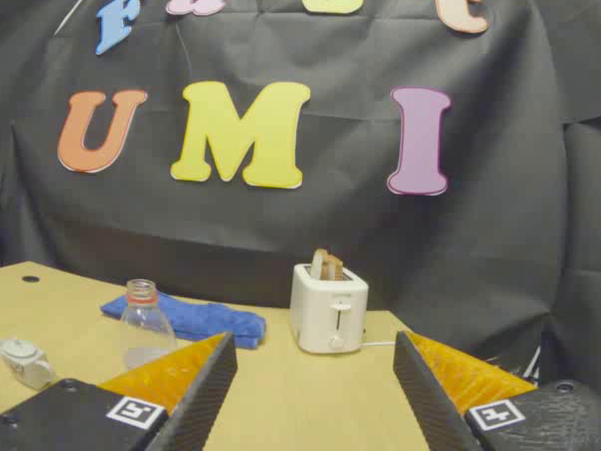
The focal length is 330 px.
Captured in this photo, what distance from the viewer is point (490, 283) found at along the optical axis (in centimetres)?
74.4

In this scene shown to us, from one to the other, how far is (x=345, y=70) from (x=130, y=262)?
847 millimetres

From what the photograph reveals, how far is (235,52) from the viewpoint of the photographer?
810mm

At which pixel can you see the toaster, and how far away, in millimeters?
(328, 311), 585 millimeters

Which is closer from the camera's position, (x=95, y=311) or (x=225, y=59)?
(x=95, y=311)

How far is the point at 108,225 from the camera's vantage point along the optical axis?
2.670 ft

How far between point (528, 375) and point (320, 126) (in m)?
0.980

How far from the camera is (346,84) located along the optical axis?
79.7cm

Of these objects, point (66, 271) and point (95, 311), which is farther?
point (66, 271)

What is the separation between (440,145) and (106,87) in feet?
3.292

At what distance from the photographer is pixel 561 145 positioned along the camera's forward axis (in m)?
0.650

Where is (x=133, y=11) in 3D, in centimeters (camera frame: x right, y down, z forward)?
(-60.7, -85.3, 80.9)

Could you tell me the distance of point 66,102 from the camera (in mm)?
788

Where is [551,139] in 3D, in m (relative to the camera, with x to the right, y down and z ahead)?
(0.668, -0.259, 0.659)

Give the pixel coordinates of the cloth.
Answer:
[200, 321]

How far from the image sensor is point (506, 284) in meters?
0.725

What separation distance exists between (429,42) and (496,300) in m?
0.832

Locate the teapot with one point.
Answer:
(25, 363)

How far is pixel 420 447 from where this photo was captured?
0.303 meters
